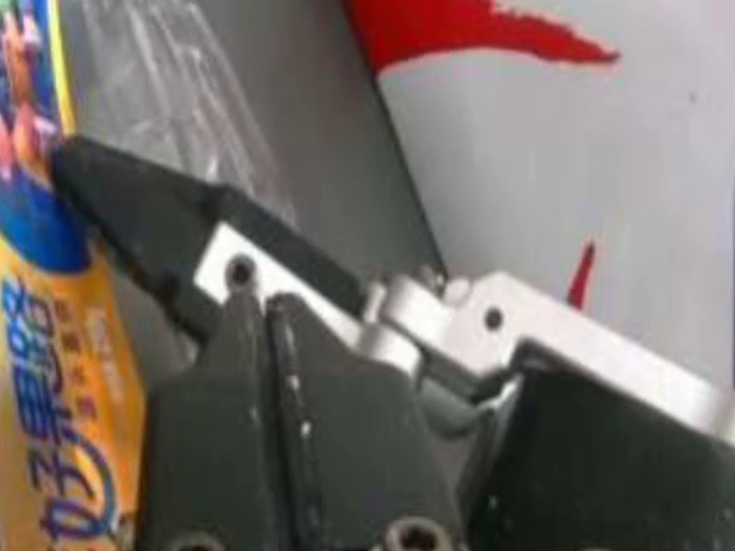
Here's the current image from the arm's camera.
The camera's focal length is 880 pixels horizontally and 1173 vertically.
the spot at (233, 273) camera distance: 15 centimeters
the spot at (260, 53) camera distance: 31 centimeters
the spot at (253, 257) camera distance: 15 centimeters
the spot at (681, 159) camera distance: 29 centimeters
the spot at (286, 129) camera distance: 30 centimeters
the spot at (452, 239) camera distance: 34 centimeters
